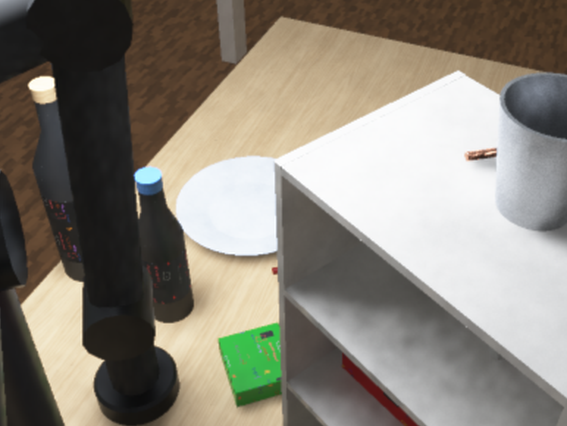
Operator: Who's closer to the camera, the bottle at (163, 250) or the plate at (231, 206)? Tell me briefly.
Robot: The bottle is in front.
Operator: How long would a straight line from the plate at (231, 206) to the spot at (129, 344) be? Tell me briefly.
Robot: Estimated: 40.1 centimetres.
Operator: Pick the nearer of the spot at (301, 237) and the box at (253, 363). Tell me briefly.
Robot: I'd say the spot at (301, 237).
Operator: From the camera, how far is the cup at (547, 163)? Tell me briefly.
Robot: 45.4 centimetres, roughly.
Operator: How far does the camera sit from the spot at (231, 282)? Tell me briefly.
Robot: 104.9 centimetres, roughly.
Operator: What's the depth to the spot at (322, 394)? Tell me briefly.
Robot: I'd say 73.8 centimetres.
